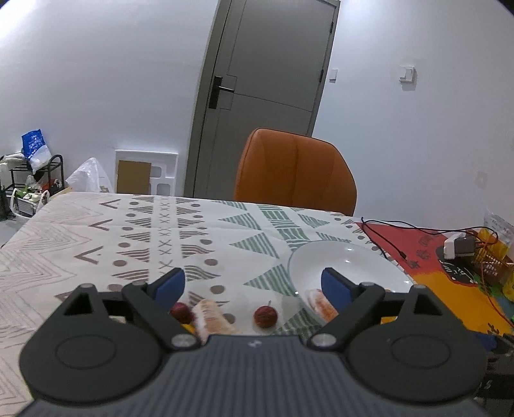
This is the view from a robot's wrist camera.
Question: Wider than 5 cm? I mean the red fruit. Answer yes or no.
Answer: No.

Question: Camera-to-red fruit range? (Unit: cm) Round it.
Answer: 24

